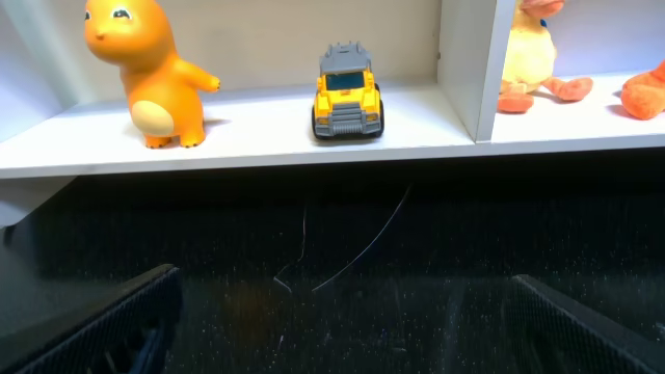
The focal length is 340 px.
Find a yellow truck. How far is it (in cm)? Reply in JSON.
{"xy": [348, 92], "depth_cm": 28.3}
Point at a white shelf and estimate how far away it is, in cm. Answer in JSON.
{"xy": [260, 145], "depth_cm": 32.0}
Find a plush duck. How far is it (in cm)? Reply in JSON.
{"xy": [532, 57], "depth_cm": 31.7}
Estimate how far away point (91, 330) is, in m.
0.066
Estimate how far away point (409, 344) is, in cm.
23.8
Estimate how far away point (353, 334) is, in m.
0.248
